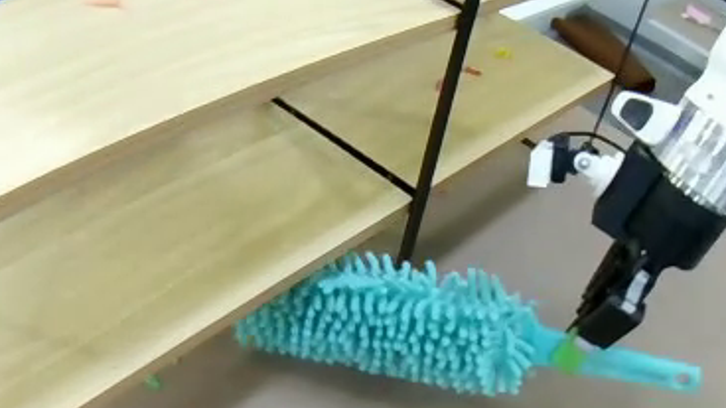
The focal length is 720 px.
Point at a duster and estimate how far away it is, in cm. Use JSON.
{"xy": [401, 324], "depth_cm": 58.3}
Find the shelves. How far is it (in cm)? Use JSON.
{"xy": [103, 68], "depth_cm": 37.7}
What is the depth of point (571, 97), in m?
0.775
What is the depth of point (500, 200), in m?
0.885
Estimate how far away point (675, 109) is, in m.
0.453
